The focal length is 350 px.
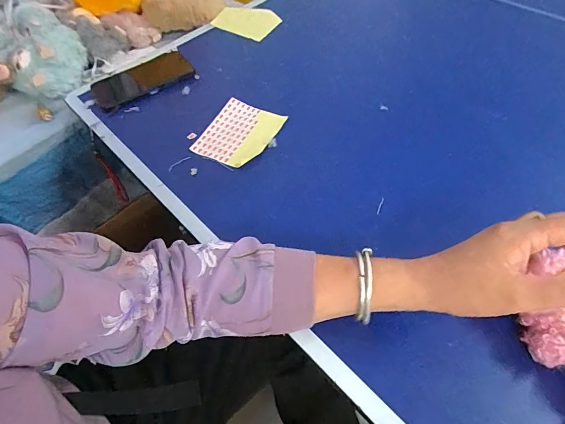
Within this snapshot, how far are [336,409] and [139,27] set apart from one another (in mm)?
790

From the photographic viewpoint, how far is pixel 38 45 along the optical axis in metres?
0.57

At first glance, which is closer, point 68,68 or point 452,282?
point 452,282

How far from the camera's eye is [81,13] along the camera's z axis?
64.0 cm

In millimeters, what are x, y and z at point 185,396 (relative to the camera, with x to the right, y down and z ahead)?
(-128, 242, 446)

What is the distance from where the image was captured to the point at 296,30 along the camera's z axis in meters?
0.66

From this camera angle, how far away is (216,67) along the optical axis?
1.990 ft

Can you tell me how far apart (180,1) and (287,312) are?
2.150ft

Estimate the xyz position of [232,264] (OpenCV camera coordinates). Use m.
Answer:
(-0.046, 0.049, 0.317)

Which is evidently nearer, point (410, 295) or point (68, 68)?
point (410, 295)

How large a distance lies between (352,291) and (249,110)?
1.154 feet

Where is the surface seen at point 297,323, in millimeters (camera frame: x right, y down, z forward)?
(13, 103, 319)

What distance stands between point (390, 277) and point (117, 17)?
70.5 cm

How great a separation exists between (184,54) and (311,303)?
20.93 inches

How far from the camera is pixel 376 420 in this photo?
0.30m

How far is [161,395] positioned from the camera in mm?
438

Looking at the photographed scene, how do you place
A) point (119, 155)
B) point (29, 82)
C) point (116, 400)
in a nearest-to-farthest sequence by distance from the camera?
1. point (116, 400)
2. point (119, 155)
3. point (29, 82)

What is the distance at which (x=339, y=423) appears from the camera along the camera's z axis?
59.6 centimetres

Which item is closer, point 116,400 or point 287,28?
point 116,400

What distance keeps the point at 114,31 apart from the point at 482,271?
0.72 meters

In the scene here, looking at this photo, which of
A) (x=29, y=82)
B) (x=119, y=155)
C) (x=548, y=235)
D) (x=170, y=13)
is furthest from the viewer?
(x=170, y=13)

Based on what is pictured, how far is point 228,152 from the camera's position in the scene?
1.627 ft

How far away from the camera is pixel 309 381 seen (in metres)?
0.57
